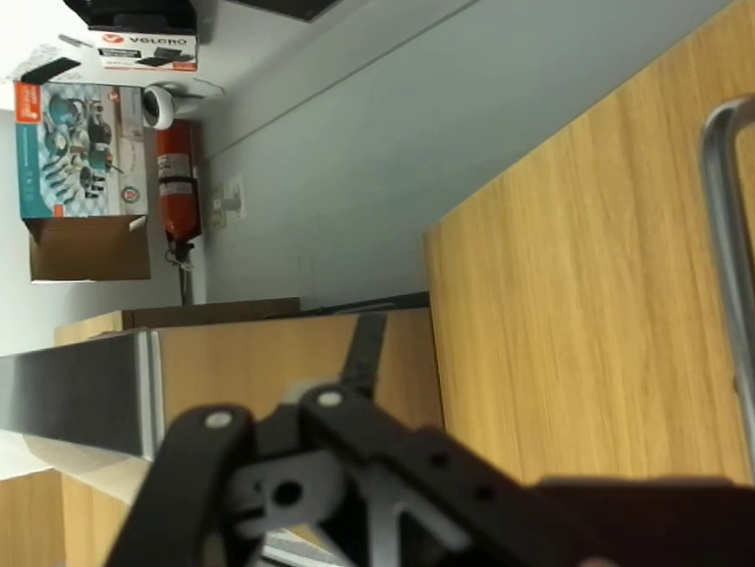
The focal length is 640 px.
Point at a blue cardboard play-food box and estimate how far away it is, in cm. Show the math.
Pixel: (80, 121)
Endpoints: (79, 85), (86, 280)
Apparent span = sqrt((86 - 79)**2 + (280 - 85)**2) = 195 px
True span ~ 42.4 cm
Distance from the camera = focal length * true span / apparent span = 640 * 42.4 / 195 = 139.2 cm
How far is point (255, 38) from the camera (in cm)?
124.7
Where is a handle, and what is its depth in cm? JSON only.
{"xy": [739, 292], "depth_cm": 15.1}
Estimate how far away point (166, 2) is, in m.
1.006
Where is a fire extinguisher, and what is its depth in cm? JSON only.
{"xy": [180, 214], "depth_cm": 164.6}
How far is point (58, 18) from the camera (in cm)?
109.6
